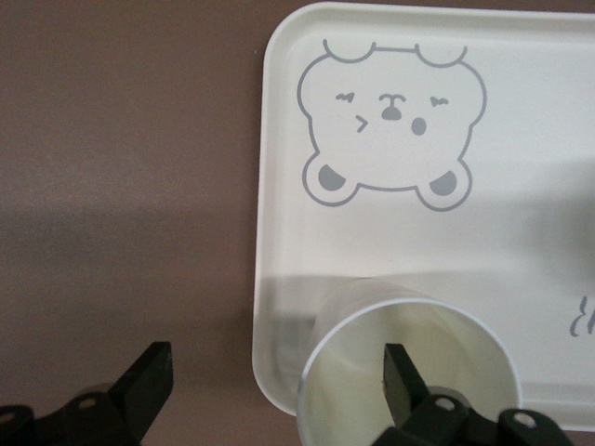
Relative to the camera, the small cream-white tapered cup at (349, 385) sits at a depth of 19.4 cm.
The distance of the point at (267, 195) from the small cream-white tapered cup at (349, 385) is about 11.2 cm.
Measured in 3D, the distance from the point at (482, 343) to the point at (289, 149) is 13.7 cm.
The point at (199, 123) has a depth from the camera of 20.2 cm.
The distance of the point at (199, 123) from the point at (265, 323) is about 11.9 cm.
The real-world distance between the point at (213, 51) and the point at (352, 354) is approximately 18.7 cm.
The point at (213, 51) is farther from the camera than the point at (482, 343) by 3.3 cm.
